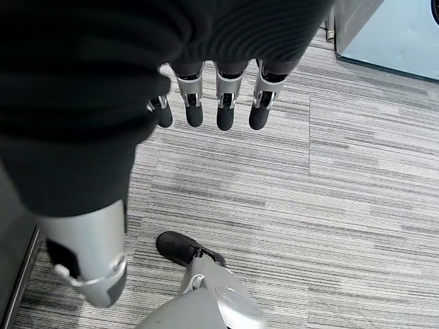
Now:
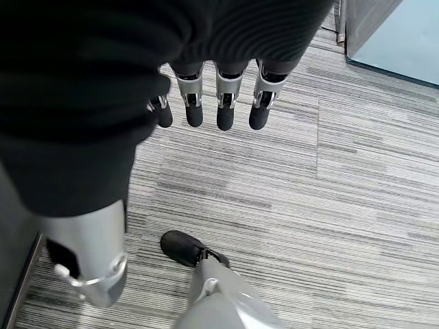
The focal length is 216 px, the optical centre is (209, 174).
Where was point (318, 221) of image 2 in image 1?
[312, 216]
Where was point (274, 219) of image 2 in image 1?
[268, 217]
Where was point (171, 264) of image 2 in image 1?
[167, 265]
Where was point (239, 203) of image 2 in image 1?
[233, 202]
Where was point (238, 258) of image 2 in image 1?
[233, 256]
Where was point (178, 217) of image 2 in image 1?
[173, 218]
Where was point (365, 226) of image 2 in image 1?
[358, 220]
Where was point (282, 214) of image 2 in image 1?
[276, 211]
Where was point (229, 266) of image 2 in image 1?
[224, 264]
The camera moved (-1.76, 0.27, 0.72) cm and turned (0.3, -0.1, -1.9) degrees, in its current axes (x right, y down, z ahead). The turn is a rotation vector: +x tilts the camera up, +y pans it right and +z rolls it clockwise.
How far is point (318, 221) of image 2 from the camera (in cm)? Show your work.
Same point in image 1: (312, 216)
Lens distortion: small
With the camera's turn undone = (312, 216) rotated by (-0.3, 0.1, 1.9) degrees = (311, 221)
Parallax in x = 311 - 318 = -7 px, too small to triangulate
Depth by eye: about 61.6 cm
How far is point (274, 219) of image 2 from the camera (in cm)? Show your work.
Same point in image 1: (268, 217)
Lens distortion: small
With the camera's turn undone = (268, 217) rotated by (-0.3, 0.1, 1.9) degrees = (267, 220)
Parallax in x = 267 - 274 = -7 px, too small to triangulate
Depth by eye: about 60.1 cm
